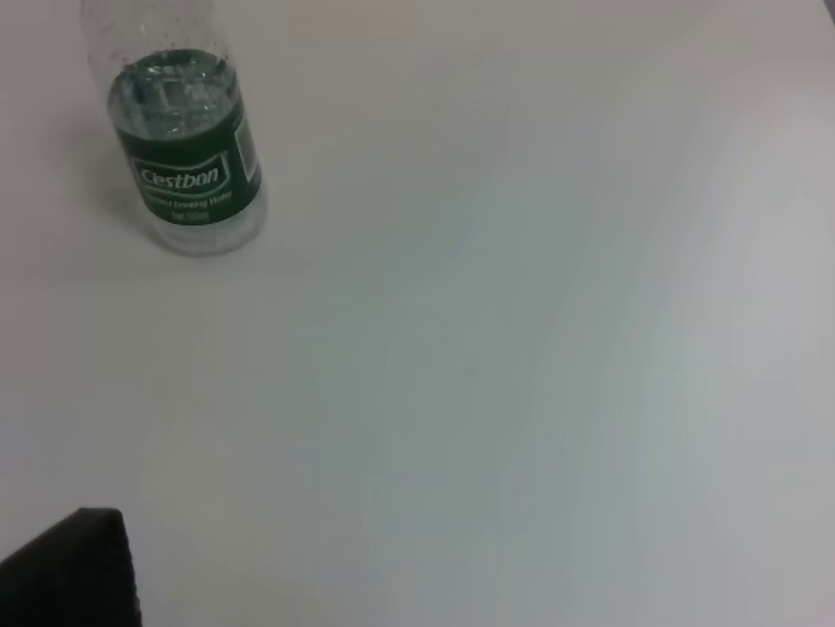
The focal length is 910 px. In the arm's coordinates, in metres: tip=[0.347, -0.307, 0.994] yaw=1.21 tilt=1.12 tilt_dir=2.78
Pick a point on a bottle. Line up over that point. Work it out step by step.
Bottle: pixel (182, 143)
Where the gripper would land: below the image
Offset right in the image ≈ -0.117 m
Offset up in the image ≈ 0.263 m
Image right, in the arm's axes = (cos(yaw), sin(yaw)) = (cos(1.21), sin(1.21)) = (0.353, 0.936)
Image up, in the arm's axes = (-sin(yaw), cos(yaw)) = (-0.936, 0.353)
Move = offset right × image right + offset up × image up = -0.117 × (0.353, 0.936) + 0.263 × (-0.936, 0.353) = (-0.287, -0.017) m
Target = tip + move = (0.347, -0.307) + (-0.287, -0.017) = (0.060, -0.324) m
Length of the move = √((-0.287)² + (-0.017)²) = 0.288 m
Lined up already (within 0.02 m)? 0.288 ≥ 0.02, so no
